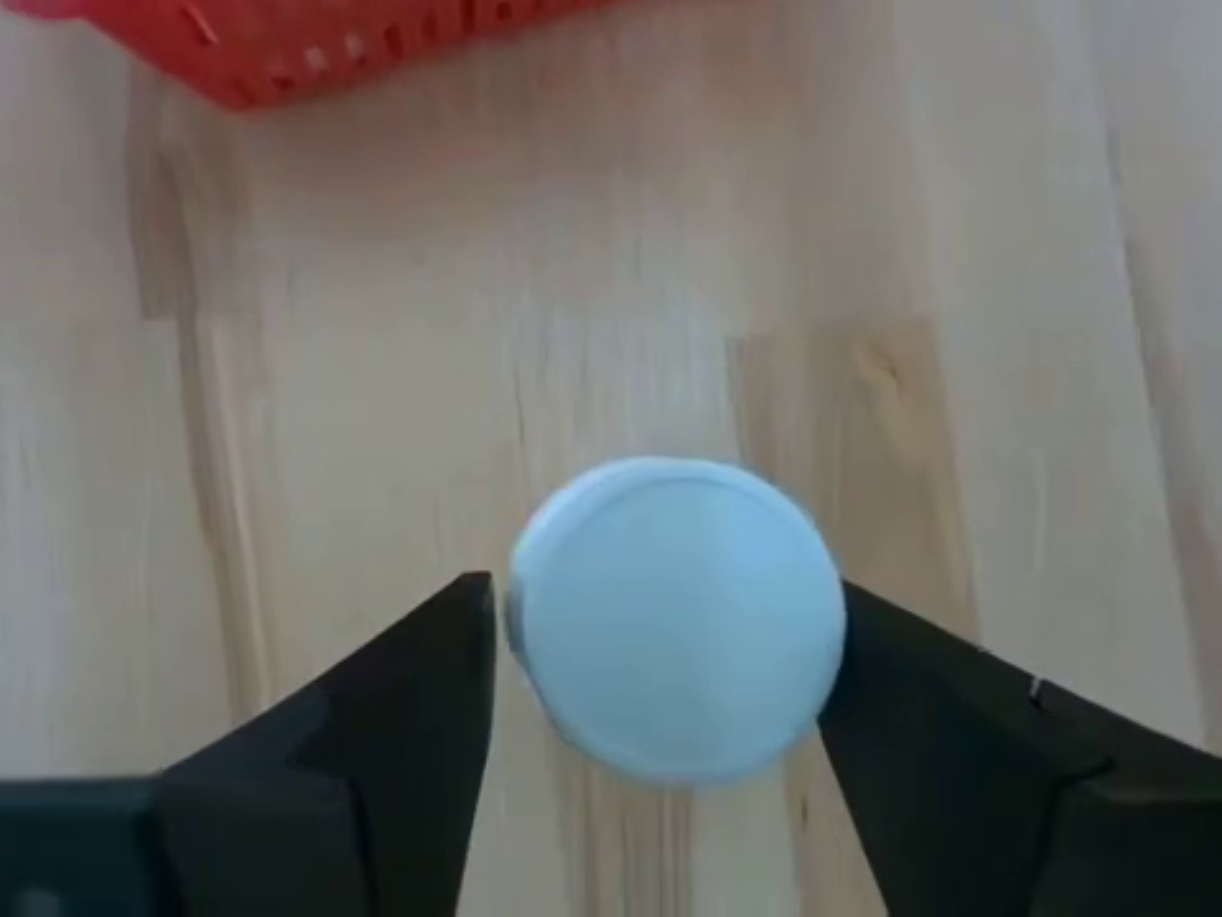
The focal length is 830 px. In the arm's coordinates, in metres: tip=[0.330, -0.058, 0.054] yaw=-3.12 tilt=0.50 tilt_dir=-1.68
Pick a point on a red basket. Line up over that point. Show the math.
Red basket: at (260, 52)
Where the gripper would land: (654, 611)
Error right in the image ≈ -0.065 m
Error up in the image ≈ 0.097 m
Image right, in the arm's axes = (cos(yaw), sin(yaw)) = (cos(-3.12), sin(-3.12)) = (-1.000, -0.022)
Image up, in the arm's axes = (-sin(yaw), cos(yaw)) = (0.022, -1.000)
Move = error right × image right + error up × image up = -0.065 × (-1.000, -0.022) + 0.097 × (0.022, -1.000) = (0.067, -0.096) m
New position = tip + move = (0.330, -0.058) + (0.067, -0.096) = (0.397, -0.154) m
Distance to move = √(0.067² + (-0.096)²) = 0.117 m
Lined up already (within 0.02 m)? 0.117 ≥ 0.02, so no
